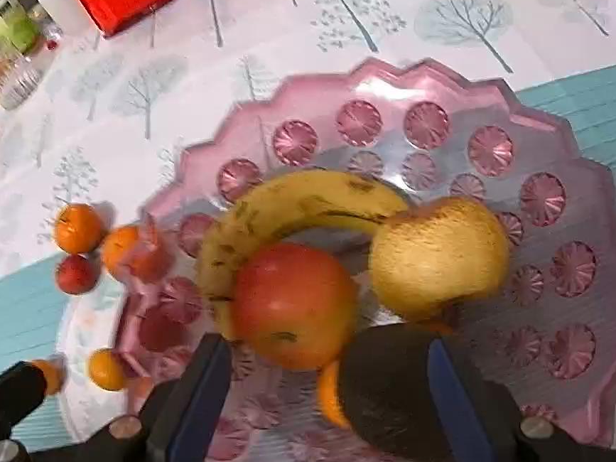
Query: need width of the yellow fruit located at (440,254)
(in centimetres) Round it.
Result: ~5 cm
Query: How much does the yellow fruit located at (440,254) measure along its longest side in centimetres? Round it.
Result: ~7 cm
Query: Could you estimate how far the small orange located at (77,225) is from the camera in centimetres? Round it.
Result: ~32 cm
Query: Could you estimate how far the yellow fruit located at (440,254) is from the camera in centimetres? Round it.
Result: ~19 cm
Query: distance the small orange located at (77,225) and the yellow fruit located at (440,254)
(in centimetres) Round it.
Result: ~29 cm
